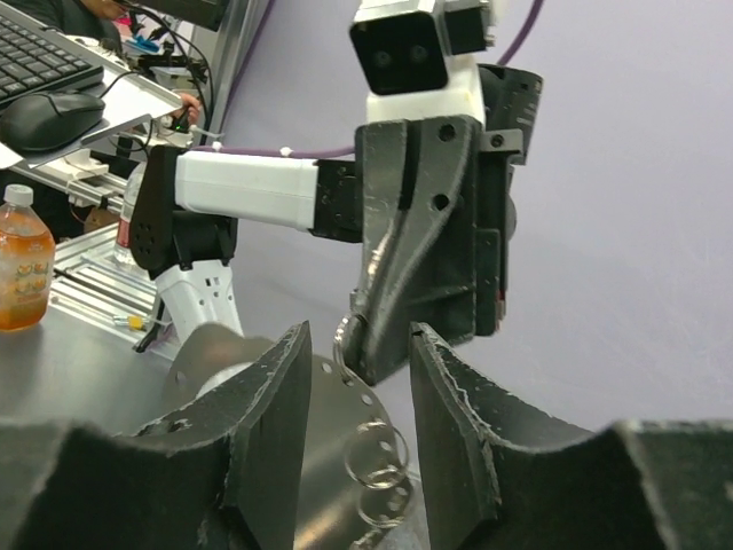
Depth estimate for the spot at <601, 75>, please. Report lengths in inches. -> 23.8
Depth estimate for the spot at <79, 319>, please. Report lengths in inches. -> 30.5
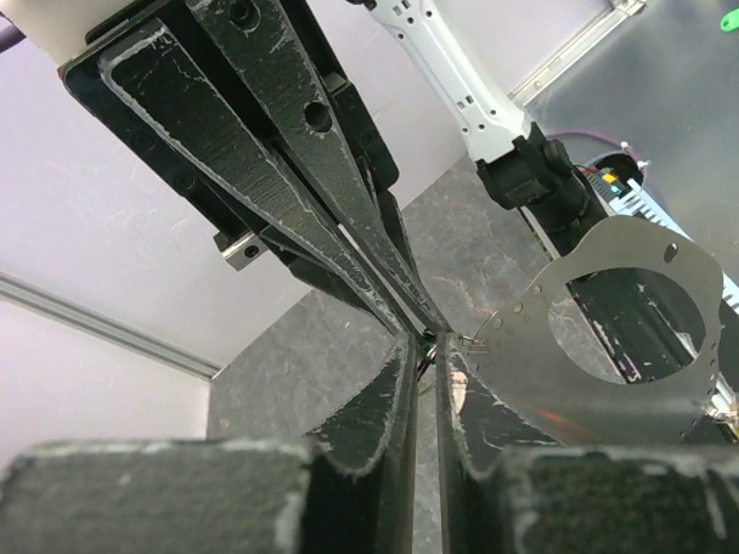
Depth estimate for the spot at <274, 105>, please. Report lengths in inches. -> 6.1
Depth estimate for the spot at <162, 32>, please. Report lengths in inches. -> 5.6
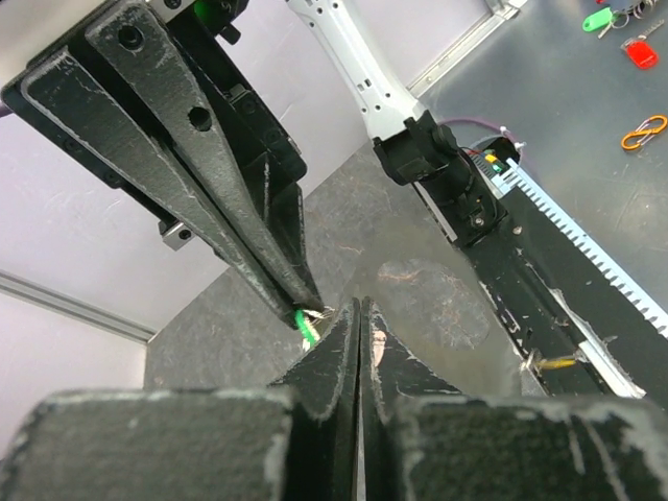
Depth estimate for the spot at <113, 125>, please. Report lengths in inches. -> 6.3
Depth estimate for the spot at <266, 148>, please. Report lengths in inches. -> 8.1
